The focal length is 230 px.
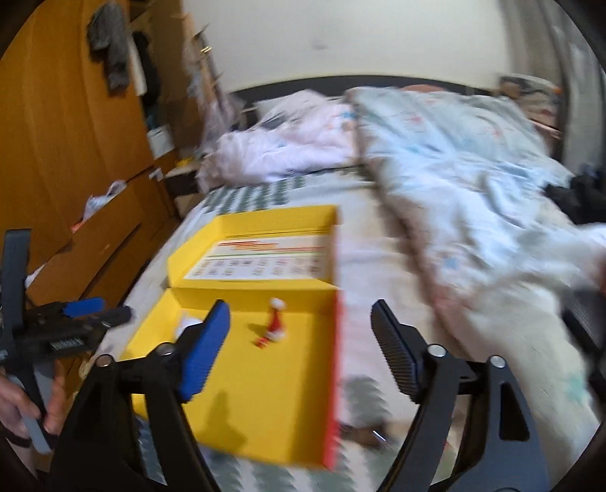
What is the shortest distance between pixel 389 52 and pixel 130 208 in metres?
1.917

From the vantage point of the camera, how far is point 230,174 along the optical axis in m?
0.889

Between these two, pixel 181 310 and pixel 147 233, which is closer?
pixel 181 310

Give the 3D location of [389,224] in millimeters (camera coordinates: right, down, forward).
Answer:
(219, -44, 541)

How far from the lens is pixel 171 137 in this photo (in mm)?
1574

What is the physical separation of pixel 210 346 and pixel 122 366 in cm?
4.1

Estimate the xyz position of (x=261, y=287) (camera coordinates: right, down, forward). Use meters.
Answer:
(-0.062, 0.072, 0.374)

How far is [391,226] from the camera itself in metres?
0.533

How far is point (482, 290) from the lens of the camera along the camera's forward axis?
0.249 metres

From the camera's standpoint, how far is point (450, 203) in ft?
1.318

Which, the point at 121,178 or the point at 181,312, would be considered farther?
the point at 121,178

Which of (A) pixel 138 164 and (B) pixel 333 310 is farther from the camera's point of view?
(A) pixel 138 164

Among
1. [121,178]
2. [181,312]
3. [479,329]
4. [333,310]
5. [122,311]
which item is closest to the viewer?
[122,311]

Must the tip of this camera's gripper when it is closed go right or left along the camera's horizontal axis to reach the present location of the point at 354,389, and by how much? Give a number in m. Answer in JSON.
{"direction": "right", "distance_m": 0.069}

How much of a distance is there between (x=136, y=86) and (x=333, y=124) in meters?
1.350

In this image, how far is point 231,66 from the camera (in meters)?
1.300

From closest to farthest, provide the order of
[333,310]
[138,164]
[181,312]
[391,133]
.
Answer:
1. [333,310]
2. [181,312]
3. [391,133]
4. [138,164]

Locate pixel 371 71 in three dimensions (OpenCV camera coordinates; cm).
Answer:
(49.9, -118.5, 124.5)

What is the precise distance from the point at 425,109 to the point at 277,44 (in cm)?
111.3

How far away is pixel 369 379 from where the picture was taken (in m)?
0.261

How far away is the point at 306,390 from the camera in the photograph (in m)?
0.257

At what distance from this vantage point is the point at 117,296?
3.028ft

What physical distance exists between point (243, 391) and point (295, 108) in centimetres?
124.0

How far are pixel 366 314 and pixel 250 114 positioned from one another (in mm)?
1484

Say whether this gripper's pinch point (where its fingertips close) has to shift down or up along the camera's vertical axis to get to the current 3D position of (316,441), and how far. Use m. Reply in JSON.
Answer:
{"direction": "down", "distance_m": 0.189}

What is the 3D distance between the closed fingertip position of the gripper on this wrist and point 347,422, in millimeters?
204

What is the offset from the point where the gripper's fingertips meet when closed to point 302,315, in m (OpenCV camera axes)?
(0.004, 0.083, 0.244)
